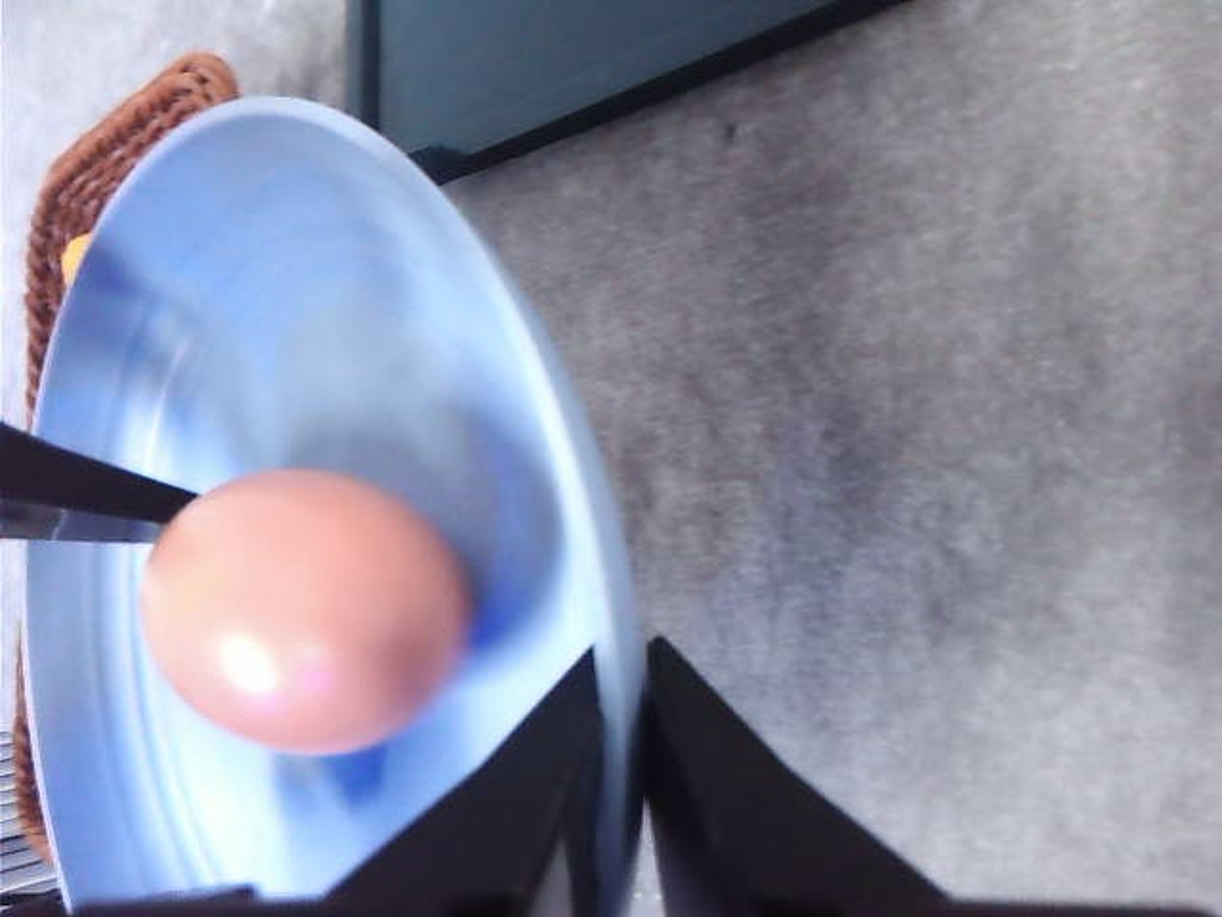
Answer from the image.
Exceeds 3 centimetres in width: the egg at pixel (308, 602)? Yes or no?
Yes.
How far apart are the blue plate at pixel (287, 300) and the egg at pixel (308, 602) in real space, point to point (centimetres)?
About 7.2 centimetres apart.
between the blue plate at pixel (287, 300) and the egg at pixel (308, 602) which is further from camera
The more distant is the blue plate.
